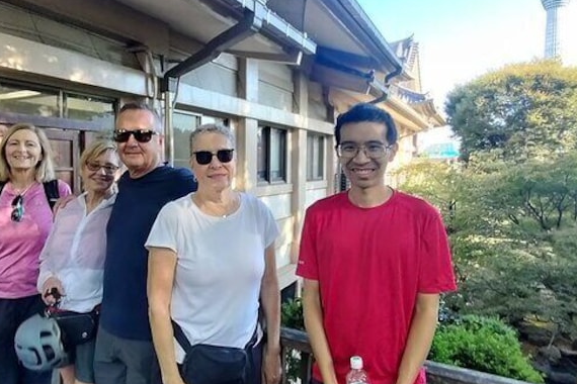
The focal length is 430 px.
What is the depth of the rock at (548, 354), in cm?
635.9
